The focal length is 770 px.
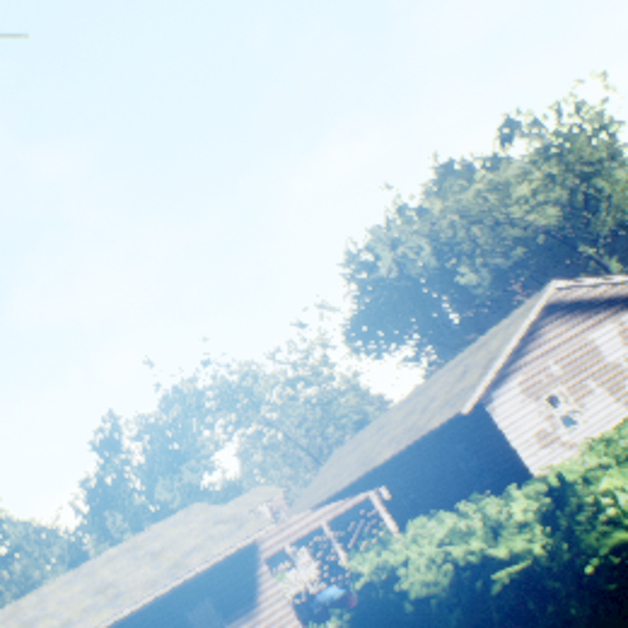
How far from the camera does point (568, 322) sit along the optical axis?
2985 centimetres

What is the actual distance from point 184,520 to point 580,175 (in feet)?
203

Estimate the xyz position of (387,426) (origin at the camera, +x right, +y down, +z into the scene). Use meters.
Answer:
(3.09, 5.23, 36.62)

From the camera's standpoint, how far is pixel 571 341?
29462 mm

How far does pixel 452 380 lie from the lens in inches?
1230

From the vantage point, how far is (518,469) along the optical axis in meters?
26.9

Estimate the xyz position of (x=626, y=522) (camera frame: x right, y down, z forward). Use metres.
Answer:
(1.96, 1.36, 5.40)

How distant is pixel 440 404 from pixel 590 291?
23.1 feet

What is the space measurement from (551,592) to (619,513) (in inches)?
63.3

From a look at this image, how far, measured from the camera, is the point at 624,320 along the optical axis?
1211 inches

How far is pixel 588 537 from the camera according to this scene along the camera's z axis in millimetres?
5969

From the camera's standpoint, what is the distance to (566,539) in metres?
6.13

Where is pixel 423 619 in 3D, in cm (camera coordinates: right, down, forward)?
(147, 437, 1137)

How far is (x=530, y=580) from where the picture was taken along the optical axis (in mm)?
7495

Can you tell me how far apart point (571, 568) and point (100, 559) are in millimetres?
24238

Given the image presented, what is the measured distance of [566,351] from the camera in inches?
1149
